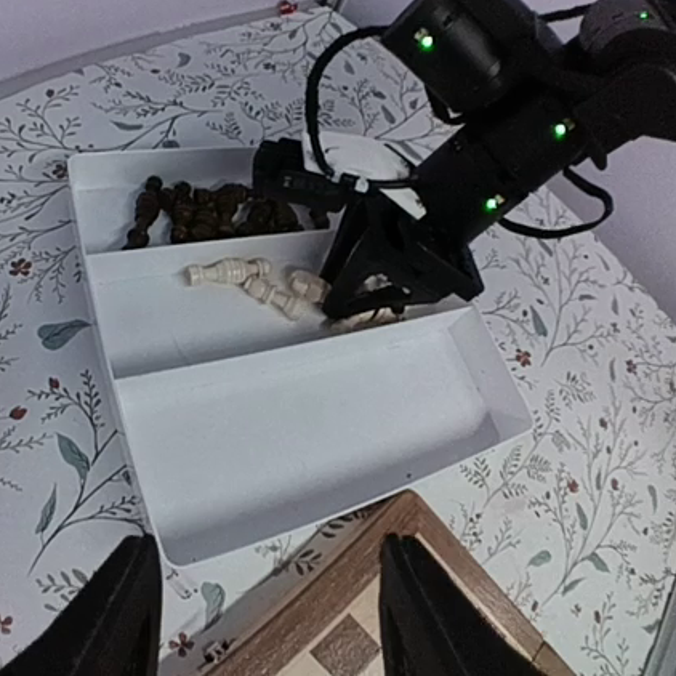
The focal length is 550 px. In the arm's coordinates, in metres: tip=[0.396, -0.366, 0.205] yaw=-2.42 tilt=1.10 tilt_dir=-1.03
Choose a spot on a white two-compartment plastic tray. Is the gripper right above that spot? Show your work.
White two-compartment plastic tray: pixel (268, 423)
Going straight down, the gripper lands at: (148, 596)
Gap right in the picture ≈ 0.064 m
Gap up in the picture ≈ 0.106 m
Picture right, in the arm's axes = (cos(yaw), sin(yaw)) = (cos(-2.42), sin(-2.42)) = (-0.751, -0.661)
Picture up, in the arm's axes = (-sin(yaw), cos(yaw)) = (0.661, -0.751)
Move = gap right × picture right + gap up × picture up = 0.064 × (-0.751, -0.661) + 0.106 × (0.661, -0.751) = (0.022, -0.122) m
New position = tip + move = (0.396, -0.366) + (0.022, -0.122) = (0.418, -0.488) m
Distance to move = √(0.022² + (-0.122)²) = 0.124 m
Lined up (within 0.02 m)? 0.124 ≥ 0.02, so no
